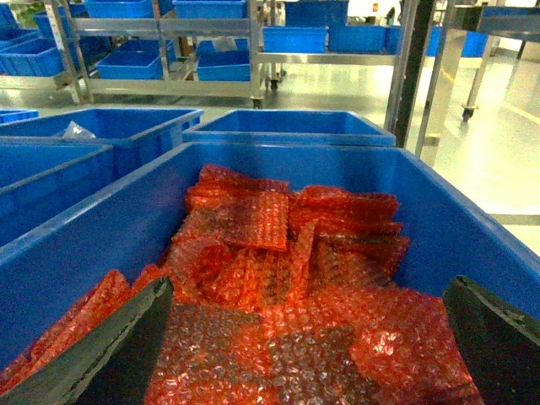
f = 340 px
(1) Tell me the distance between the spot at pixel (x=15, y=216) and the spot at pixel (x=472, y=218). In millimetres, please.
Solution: 439 mm
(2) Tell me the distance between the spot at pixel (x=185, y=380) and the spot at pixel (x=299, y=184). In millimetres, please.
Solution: 385 mm
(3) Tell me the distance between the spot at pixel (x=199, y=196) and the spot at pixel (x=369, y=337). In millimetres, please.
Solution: 328 mm
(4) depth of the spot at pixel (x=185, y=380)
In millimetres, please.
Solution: 209 mm
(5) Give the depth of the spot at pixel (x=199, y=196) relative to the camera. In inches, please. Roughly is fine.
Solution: 19 in
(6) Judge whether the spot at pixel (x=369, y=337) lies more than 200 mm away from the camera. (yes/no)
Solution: yes
